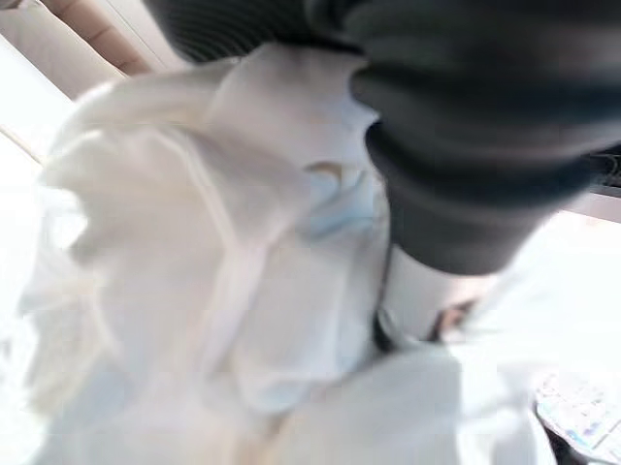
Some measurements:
(1) Depth comparison between the spot at pixel [383, 222] and the spot at pixel [563, 75]: which is farther? Answer in a sentence.
Solution: The spot at pixel [383, 222] is further.
(2) Depth comparison between the spot at pixel [133, 438] and the spot at pixel [415, 16]: which is farther? Answer in a sentence.
Solution: The spot at pixel [133, 438] is further.
(3) How much distance separates the camera from the spot at pixel [256, 15] (cm)? Tell me briefly.
Solution: 7.6 centimetres.
(4) Could you estimate how far the spot at pixel [281, 336] is from the camera (cm)? Answer in a sentence.
Solution: It's about 8.0 centimetres away.
(5) Along the viewing direction, how far away is the spot at pixel [252, 316] (cm)? Answer in a sentence.
Solution: It's 8.3 centimetres away.
(6) Kindly provide the distance between the spot at pixel [415, 16] and the spot at pixel [133, 438]. Answer in cm. Tell me briefly.
Solution: roughly 13.6 centimetres
